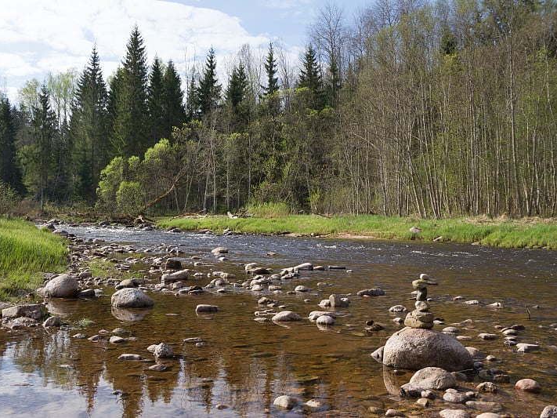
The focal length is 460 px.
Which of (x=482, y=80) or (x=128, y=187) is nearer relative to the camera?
(x=482, y=80)

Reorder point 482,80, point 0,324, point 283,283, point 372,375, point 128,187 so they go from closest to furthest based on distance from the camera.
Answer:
point 372,375
point 0,324
point 283,283
point 482,80
point 128,187

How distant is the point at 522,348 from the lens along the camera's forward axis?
5.29 meters

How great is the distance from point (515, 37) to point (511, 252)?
43.4 feet

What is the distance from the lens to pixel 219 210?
153 ft

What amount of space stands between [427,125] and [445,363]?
88.0 feet

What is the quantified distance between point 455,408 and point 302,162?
36.7 metres

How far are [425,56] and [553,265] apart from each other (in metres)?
18.5

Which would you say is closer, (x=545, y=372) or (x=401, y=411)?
(x=401, y=411)

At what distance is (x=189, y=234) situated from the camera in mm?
28626

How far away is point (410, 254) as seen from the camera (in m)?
16.0

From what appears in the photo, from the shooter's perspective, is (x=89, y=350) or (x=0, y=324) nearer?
(x=89, y=350)

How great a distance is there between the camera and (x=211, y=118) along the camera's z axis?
45084mm

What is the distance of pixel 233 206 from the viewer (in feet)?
152

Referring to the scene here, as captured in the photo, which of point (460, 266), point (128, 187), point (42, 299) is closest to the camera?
point (42, 299)

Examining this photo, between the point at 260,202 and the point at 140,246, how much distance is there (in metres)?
20.1

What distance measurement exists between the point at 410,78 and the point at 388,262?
17.3 m

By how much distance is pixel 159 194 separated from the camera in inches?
1851

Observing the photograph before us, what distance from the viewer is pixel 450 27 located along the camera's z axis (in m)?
28.8

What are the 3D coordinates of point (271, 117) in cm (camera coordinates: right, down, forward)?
(-69, -888, 4418)

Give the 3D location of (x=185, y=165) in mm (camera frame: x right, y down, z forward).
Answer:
(-9344, -4316, 45584)

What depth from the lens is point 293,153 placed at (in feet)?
135

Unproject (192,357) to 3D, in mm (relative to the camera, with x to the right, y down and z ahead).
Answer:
(-959, 1647, 5064)
